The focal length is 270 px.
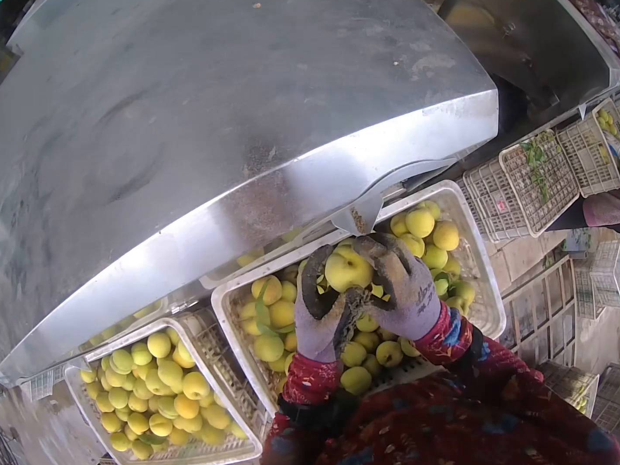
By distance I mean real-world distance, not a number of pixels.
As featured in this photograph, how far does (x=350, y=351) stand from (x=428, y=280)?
1.070ft

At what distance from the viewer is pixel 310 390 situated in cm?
28.4

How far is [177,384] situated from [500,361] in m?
0.634

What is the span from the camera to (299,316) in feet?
1.000

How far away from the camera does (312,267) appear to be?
320mm

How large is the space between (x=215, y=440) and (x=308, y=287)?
53.5 centimetres

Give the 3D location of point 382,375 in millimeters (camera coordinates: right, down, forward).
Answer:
(161, 320, 525)

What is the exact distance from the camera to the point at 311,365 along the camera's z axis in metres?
0.285

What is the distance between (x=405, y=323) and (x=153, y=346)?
0.568 metres

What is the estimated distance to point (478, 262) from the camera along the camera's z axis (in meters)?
0.486

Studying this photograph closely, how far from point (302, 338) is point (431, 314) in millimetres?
153

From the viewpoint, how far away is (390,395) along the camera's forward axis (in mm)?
391

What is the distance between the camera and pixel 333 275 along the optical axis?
0.982ft

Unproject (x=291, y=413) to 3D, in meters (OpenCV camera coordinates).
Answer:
(-0.026, 0.230, 0.285)

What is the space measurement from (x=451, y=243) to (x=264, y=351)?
1.446 ft

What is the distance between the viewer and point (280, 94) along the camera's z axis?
0.166 meters

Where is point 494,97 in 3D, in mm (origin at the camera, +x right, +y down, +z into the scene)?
(167, -128, 180)

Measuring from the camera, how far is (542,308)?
4.562 ft
